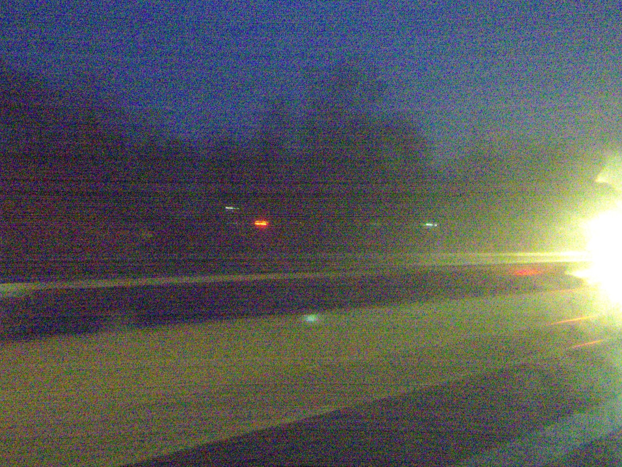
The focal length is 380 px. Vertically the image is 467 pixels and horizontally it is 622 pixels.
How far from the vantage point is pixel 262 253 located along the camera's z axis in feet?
75.0

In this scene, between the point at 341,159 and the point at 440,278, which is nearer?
the point at 440,278

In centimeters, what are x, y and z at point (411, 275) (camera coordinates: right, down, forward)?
(170, 68, 640)

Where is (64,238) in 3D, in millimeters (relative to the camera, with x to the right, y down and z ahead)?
(-16017, 296, 25118)

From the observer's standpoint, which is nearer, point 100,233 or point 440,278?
point 440,278

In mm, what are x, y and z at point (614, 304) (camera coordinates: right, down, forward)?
(4974, 1113, 6193)

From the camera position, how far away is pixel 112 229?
25.8 metres

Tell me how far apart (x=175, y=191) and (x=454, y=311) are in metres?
29.2

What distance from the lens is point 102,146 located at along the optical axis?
28797mm

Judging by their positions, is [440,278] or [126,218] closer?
[440,278]

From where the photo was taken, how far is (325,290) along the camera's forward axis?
5.54m

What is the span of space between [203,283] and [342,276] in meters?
2.07

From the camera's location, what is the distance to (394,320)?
3795 millimetres

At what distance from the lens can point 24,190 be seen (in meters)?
25.2

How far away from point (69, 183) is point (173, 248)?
10.9m

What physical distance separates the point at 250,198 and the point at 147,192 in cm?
1254

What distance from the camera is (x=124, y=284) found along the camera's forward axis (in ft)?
14.0

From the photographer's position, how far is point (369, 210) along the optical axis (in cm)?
3744

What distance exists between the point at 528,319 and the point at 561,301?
872 mm

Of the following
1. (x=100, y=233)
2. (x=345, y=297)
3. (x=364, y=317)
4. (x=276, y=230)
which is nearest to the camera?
(x=364, y=317)

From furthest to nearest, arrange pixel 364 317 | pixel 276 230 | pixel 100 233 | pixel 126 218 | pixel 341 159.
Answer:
pixel 341 159 → pixel 276 230 → pixel 126 218 → pixel 100 233 → pixel 364 317

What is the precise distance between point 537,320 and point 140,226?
98.5ft

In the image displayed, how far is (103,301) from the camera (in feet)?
13.6
